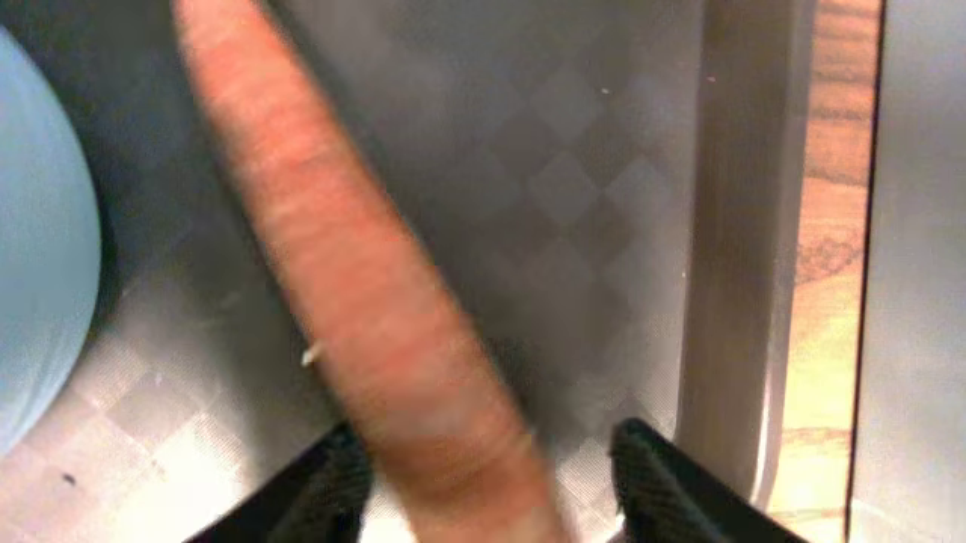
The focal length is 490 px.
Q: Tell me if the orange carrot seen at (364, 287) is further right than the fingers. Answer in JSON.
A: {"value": false}
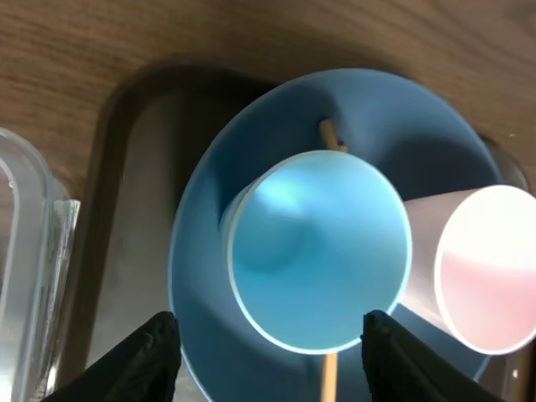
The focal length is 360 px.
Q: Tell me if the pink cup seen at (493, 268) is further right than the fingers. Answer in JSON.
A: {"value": true}
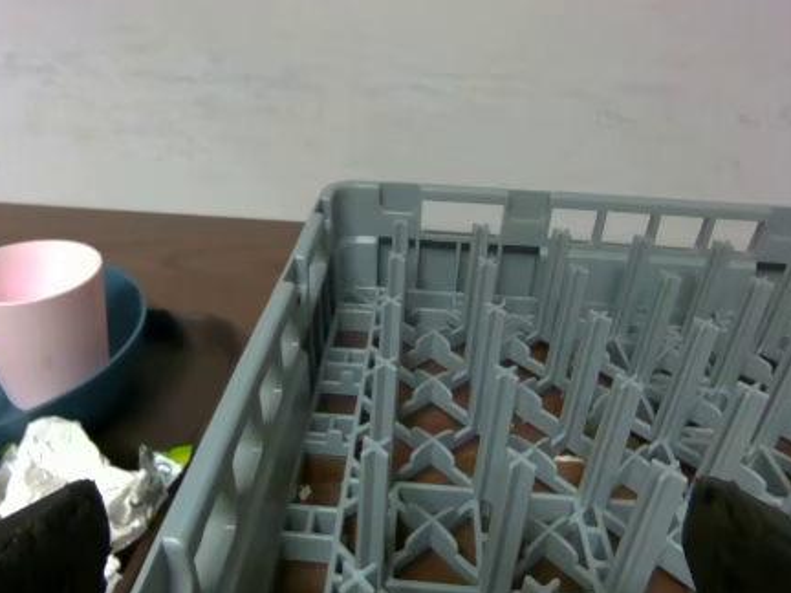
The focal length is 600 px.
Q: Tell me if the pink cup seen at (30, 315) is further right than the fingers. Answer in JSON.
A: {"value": false}
